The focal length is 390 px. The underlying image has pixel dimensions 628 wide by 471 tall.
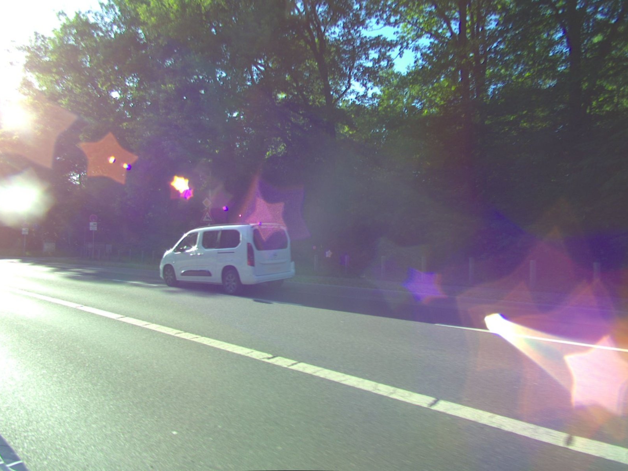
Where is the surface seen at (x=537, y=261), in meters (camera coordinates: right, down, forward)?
(6.67, 0.78, 12.11)

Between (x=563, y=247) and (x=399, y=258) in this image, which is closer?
(x=563, y=247)

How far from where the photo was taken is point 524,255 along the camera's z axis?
14.2 m

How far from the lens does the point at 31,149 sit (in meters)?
28.3

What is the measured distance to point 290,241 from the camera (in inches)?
354

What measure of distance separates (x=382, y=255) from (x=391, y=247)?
637mm

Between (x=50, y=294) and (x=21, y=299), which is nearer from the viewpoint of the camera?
(x=21, y=299)

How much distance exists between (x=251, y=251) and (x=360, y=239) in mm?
9715

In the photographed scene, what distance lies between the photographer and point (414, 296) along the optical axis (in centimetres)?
931

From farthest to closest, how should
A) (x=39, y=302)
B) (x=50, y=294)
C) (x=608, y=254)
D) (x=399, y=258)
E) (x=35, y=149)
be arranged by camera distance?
(x=35, y=149)
(x=399, y=258)
(x=608, y=254)
(x=50, y=294)
(x=39, y=302)

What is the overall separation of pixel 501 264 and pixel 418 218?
348 cm

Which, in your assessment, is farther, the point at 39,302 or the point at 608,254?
the point at 608,254

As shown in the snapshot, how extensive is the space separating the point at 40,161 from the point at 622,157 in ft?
115

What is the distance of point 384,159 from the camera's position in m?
42.7

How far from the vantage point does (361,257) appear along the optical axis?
1679 cm

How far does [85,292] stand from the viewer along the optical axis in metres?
11.2

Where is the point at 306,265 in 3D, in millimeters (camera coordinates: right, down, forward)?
(-181, 689, 9251)

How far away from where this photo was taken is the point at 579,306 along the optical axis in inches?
315

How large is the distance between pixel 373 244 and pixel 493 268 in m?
5.36

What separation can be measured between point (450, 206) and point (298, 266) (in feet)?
29.5

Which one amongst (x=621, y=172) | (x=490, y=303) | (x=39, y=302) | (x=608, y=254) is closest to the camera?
(x=490, y=303)

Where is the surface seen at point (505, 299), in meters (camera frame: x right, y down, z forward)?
(4.28, 1.39, 9.02)

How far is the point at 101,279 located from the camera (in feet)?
48.8
